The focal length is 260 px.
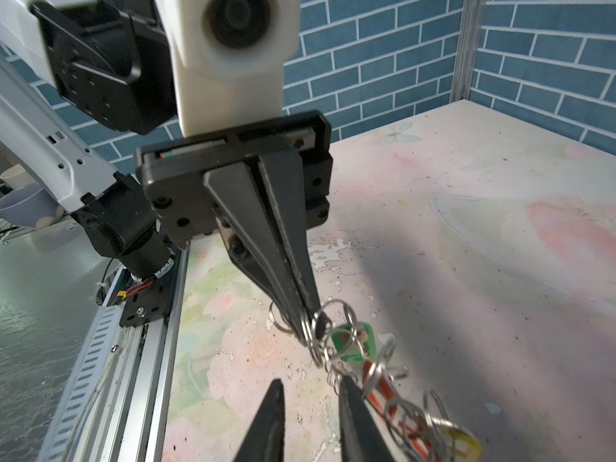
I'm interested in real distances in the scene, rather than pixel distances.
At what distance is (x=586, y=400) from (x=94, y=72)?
16.49 inches

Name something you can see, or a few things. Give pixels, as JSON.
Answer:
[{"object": "keyring", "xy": [332, 370]}, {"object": "green tag", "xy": [352, 343]}]

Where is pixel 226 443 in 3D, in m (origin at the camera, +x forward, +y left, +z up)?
(0.241, 0.078, -0.190)

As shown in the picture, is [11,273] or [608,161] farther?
[11,273]

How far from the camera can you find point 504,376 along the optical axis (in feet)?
0.77

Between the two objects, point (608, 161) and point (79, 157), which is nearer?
point (79, 157)

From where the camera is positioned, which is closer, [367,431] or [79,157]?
[367,431]

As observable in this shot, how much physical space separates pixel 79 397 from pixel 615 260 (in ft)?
2.12

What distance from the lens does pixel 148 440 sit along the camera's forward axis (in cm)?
8.1

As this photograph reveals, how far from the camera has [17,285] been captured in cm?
49.2

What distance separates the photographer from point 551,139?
18.99 inches

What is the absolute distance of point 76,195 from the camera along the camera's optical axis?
0.31 metres

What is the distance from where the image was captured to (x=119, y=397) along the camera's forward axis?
296mm

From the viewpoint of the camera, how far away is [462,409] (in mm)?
73

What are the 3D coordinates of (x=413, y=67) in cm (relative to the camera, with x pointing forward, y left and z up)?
(66.5, -26.3, 38.0)

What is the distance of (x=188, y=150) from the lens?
0.12 meters

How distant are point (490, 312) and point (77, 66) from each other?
1.284 feet

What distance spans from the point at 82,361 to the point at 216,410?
219mm
